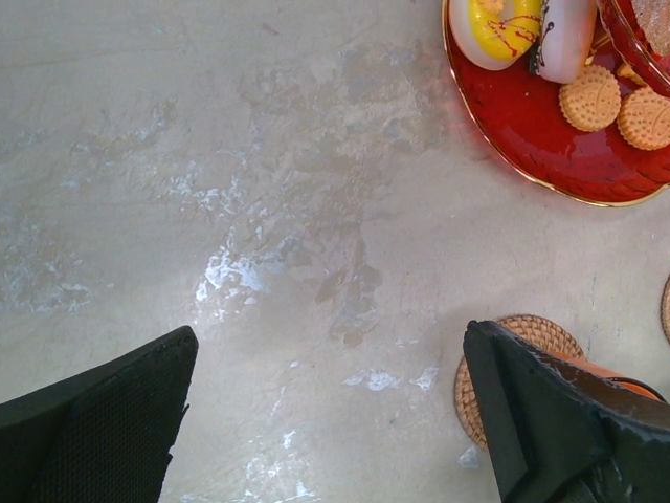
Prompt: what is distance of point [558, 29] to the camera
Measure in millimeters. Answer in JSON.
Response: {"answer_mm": 268}

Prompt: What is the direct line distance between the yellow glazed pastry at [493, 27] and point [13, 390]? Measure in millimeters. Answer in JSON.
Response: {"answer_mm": 382}

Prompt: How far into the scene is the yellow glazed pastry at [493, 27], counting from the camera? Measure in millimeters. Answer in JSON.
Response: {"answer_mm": 281}

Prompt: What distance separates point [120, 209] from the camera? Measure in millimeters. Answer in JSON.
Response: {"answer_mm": 300}

